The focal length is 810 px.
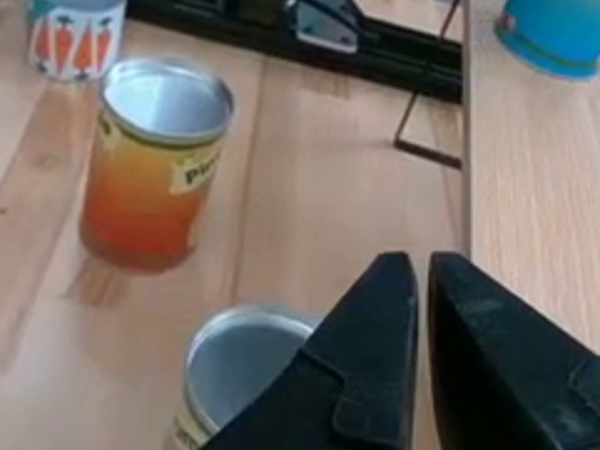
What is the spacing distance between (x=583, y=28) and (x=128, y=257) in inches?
10.76

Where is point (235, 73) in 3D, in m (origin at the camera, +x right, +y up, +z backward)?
(-0.048, 0.116, -0.616)

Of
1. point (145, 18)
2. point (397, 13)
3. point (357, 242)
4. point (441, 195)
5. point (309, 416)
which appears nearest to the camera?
point (309, 416)

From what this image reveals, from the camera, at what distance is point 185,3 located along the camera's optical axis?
63.2cm

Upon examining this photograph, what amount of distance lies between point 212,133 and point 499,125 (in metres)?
0.140

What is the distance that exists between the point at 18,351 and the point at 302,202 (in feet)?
0.665

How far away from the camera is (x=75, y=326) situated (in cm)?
41.6

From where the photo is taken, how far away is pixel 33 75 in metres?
0.548

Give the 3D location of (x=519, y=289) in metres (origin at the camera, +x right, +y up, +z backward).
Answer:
(0.082, -0.024, -0.301)

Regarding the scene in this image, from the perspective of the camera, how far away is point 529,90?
417 millimetres

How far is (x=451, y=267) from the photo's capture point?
100mm

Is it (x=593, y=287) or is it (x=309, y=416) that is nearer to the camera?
(x=309, y=416)

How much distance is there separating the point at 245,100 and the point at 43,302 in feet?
0.771

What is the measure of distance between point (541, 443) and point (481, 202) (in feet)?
0.919

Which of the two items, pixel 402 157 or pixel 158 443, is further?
pixel 402 157

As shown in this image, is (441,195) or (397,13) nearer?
(441,195)

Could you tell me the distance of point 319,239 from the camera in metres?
0.510

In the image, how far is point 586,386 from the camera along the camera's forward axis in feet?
0.226

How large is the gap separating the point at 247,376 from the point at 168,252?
6.13 inches

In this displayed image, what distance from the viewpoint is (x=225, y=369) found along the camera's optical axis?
30.8 cm

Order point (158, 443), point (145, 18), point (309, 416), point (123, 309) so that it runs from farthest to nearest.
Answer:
point (145, 18) → point (123, 309) → point (158, 443) → point (309, 416)

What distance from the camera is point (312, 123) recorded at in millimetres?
598

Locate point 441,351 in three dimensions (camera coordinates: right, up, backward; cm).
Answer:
(1.6, -1.4, -9.2)
